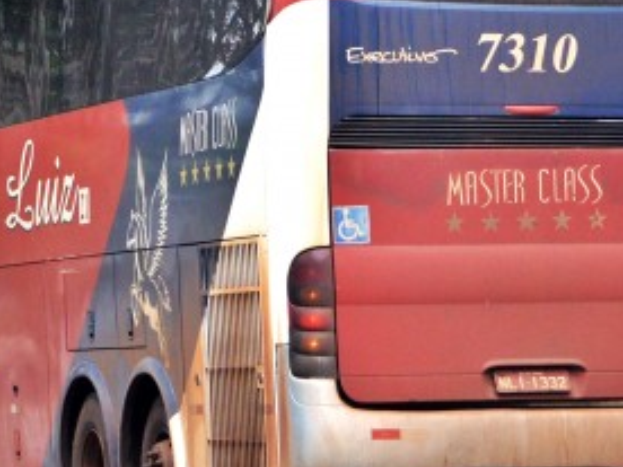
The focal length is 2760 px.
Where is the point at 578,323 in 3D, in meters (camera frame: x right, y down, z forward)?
(1.47, 0.50, 15.21)

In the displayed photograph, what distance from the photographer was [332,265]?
14.8 metres

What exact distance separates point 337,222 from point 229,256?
3.47ft

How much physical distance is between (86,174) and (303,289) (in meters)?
3.56

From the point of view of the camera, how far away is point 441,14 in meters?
15.0

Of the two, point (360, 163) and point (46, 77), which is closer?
point (360, 163)

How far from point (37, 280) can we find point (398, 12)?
5016 mm

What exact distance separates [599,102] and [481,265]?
113 cm

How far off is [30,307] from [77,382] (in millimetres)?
1066

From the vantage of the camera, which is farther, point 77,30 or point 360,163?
point 77,30

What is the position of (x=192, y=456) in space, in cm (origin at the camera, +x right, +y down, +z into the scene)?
(-69, 131, 1617)

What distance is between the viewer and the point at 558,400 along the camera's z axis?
1520 centimetres

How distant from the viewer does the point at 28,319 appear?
19226 millimetres

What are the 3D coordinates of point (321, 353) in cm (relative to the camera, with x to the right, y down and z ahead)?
(5, 64, 1483)

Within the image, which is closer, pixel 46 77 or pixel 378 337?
pixel 378 337

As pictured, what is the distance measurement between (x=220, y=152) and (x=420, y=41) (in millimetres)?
1540

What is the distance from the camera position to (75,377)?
60.0 ft

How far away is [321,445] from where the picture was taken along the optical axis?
48.3 ft

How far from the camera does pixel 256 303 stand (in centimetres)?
1531

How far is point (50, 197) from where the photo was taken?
18688 mm

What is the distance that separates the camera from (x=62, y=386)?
60.8 ft
